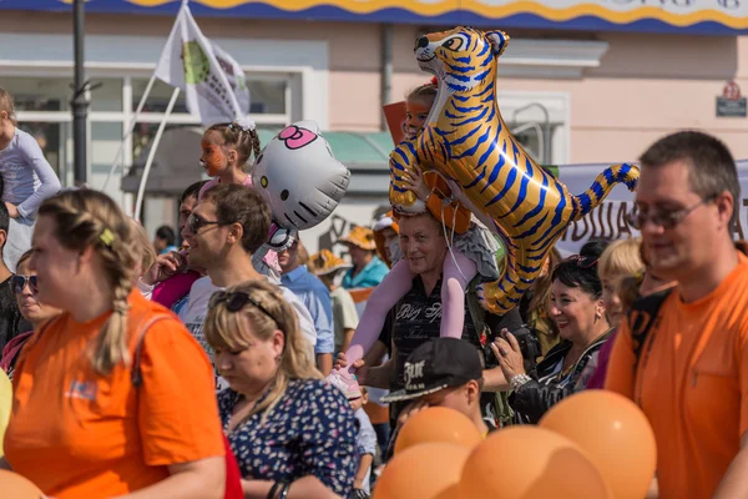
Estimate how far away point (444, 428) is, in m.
6.95
